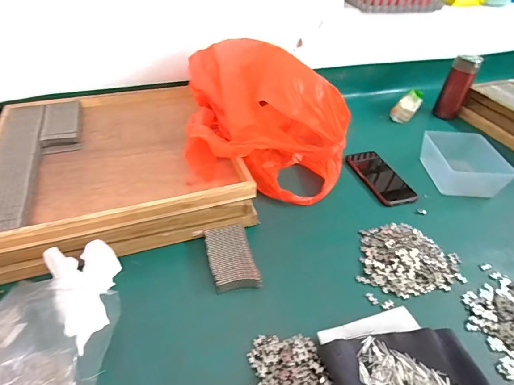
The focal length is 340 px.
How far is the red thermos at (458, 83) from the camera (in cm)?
90.5
